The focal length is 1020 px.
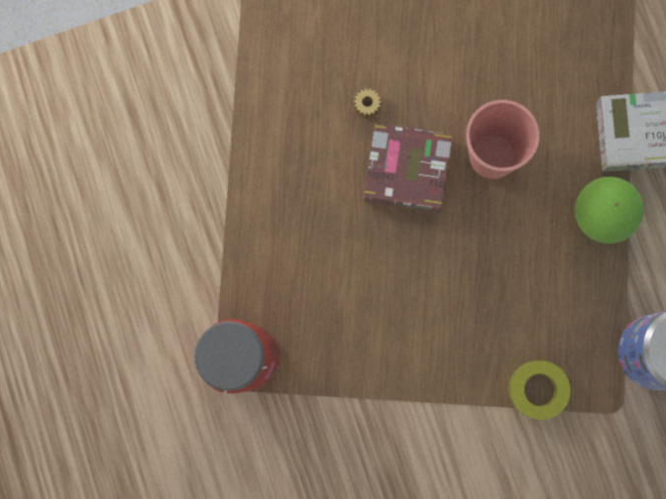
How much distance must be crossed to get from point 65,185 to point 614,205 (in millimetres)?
554

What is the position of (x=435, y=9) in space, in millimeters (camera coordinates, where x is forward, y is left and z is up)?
(1056, -107, 250)

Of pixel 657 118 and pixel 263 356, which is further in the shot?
pixel 657 118

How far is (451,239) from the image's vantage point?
102.7 cm

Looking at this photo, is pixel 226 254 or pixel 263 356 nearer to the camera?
pixel 263 356

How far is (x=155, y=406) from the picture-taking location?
1025 millimetres

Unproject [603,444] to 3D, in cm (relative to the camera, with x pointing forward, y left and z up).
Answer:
(99.5, -26.5, -19.1)

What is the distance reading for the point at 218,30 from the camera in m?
1.068

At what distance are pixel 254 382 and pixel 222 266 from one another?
160 millimetres

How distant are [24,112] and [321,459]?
0.477m

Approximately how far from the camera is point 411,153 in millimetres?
1010

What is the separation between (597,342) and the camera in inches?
39.60

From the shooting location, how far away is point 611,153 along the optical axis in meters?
1.000

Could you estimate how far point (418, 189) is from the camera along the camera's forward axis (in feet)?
3.299

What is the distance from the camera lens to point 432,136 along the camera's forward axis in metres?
1.011

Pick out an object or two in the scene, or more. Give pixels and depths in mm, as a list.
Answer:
- cup (500,138): 1032 mm
- box (407,168): 1009 mm

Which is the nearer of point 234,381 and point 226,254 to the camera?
point 234,381

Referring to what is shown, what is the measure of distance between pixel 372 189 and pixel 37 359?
15.08 inches
